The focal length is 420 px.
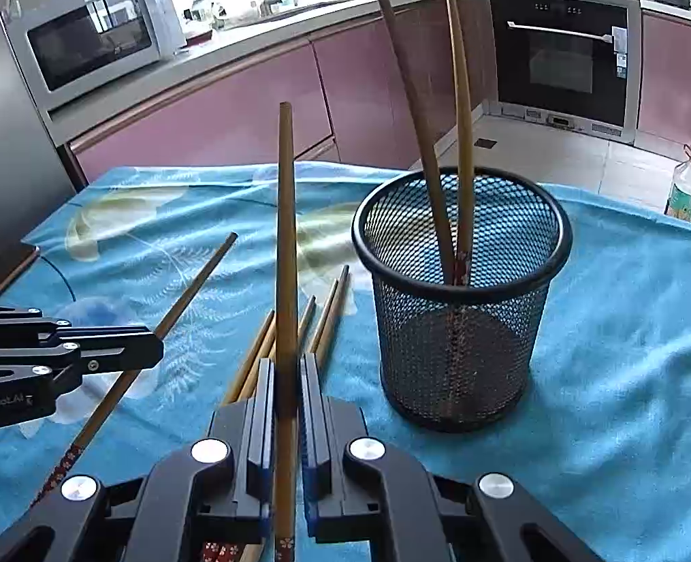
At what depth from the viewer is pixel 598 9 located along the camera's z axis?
143.6 centimetres

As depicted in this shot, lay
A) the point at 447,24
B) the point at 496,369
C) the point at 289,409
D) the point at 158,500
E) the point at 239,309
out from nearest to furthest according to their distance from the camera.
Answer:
the point at 158,500 → the point at 289,409 → the point at 496,369 → the point at 239,309 → the point at 447,24

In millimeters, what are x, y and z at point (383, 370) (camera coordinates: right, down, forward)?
(20, 46, 214)

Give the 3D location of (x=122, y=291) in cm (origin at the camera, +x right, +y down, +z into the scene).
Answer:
(-18.7, 1.0, 31.9)

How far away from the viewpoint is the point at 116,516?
0.195 feet

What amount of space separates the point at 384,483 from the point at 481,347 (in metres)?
0.094

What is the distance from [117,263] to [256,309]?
6.63 inches

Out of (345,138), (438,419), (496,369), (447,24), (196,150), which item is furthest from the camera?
(447,24)

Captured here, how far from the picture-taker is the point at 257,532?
0.066 m

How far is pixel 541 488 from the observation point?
16.2 cm

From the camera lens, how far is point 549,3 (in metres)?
1.583

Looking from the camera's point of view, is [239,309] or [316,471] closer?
[316,471]

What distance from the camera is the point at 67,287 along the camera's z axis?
0.335 meters

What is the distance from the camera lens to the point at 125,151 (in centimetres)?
72.5

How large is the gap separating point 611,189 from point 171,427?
1.919 meters

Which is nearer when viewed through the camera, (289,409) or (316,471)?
(316,471)

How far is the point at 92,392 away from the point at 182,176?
0.308m

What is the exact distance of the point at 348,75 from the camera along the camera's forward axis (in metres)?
1.208

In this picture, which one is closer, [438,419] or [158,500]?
[158,500]

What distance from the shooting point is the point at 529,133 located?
79.52 inches

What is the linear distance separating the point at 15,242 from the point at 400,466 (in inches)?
27.95

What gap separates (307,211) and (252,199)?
6.3 cm

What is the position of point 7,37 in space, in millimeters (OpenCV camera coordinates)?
(-501, -378, 397)
